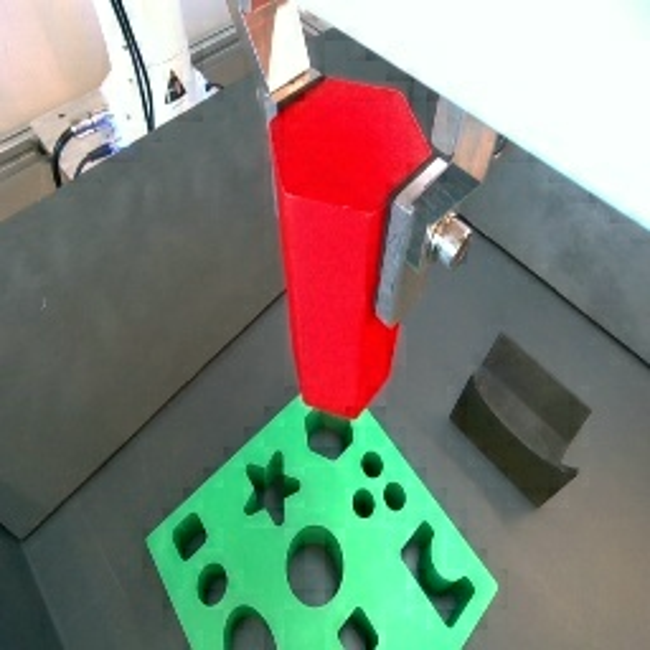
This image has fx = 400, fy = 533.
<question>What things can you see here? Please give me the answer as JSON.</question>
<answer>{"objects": ["red hexagonal peg", "metal gripper fingers", "green board with shaped holes", "dark block with a curved cutout", "dark grey bin", "white equipment with black cables"]}</answer>
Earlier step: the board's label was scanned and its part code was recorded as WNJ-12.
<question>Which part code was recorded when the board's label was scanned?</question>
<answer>WNJ-12</answer>
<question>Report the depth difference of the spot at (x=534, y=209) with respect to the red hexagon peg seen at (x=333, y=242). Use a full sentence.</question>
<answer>Along the optical axis, the spot at (x=534, y=209) is offset behind the red hexagon peg seen at (x=333, y=242) by 53.7cm.</answer>
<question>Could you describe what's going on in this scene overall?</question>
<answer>A gripper with metal fingers is holding a red hexagonal peg above a green board full of differently shaped holes. A dark block with a curved cutout lies to the right on the grey floor of a bin. Some white equipment with cables is visible in the background at the upper left.</answer>
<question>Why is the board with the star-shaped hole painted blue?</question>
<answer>The board with the star-shaped hole is actually green, not blue.</answer>
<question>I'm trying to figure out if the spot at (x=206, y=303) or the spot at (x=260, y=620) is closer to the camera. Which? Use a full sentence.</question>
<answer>Between the spot at (x=260, y=620) and the spot at (x=206, y=303), the nearer to the camera turns out to be the spot at (x=260, y=620).</answer>
